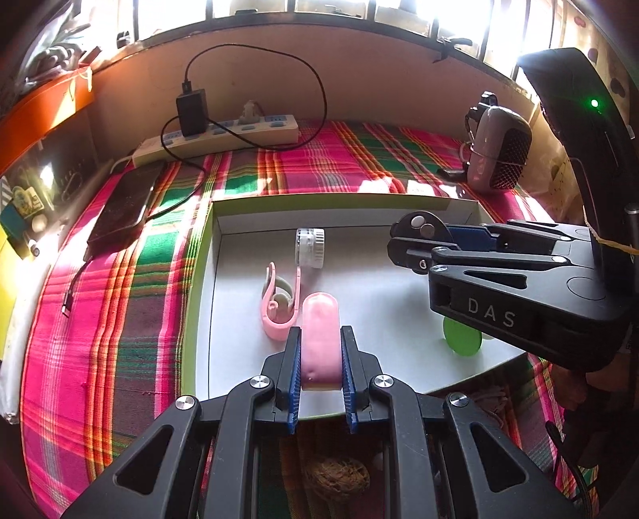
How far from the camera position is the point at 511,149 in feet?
0.71

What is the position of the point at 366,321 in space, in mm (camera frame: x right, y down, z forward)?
(30, 32, 153)

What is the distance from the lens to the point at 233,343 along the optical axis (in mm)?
136

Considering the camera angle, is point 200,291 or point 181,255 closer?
point 200,291

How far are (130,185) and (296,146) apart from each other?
22.7 centimetres

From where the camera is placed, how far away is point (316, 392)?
0.406 ft

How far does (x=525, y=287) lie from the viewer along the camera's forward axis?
0.06 metres

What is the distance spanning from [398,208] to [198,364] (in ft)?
0.60

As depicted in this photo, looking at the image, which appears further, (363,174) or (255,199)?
(363,174)

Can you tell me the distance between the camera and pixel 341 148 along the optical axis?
31.6 centimetres

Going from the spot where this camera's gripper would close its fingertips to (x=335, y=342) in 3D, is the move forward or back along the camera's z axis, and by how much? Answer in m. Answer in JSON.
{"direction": "back", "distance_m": 0.026}

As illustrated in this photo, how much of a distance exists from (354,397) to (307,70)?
0.46m

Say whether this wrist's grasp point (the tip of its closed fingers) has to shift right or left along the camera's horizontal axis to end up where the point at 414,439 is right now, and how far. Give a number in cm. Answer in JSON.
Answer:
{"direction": "right", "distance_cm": 2.6}

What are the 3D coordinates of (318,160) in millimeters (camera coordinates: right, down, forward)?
(-2, -134, 278)

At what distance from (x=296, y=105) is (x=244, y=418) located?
459 millimetres

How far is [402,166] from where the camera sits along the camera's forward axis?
0.30 meters

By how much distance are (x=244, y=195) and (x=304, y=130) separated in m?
0.20

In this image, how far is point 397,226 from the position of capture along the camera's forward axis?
0.17 metres

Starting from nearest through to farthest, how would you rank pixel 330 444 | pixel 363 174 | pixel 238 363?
pixel 330 444 < pixel 238 363 < pixel 363 174

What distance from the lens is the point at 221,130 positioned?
0.29m

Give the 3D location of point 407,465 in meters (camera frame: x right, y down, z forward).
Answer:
(0.021, 0.047, 0.043)

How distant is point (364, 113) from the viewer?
40.1 centimetres

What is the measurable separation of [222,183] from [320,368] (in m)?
0.23

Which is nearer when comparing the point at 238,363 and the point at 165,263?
the point at 238,363

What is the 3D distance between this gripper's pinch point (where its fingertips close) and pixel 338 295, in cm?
4.0

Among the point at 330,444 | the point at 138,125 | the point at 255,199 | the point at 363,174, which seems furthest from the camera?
the point at 138,125

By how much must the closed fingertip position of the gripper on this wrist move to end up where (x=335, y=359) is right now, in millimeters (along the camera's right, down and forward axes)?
(7, 3, -30)
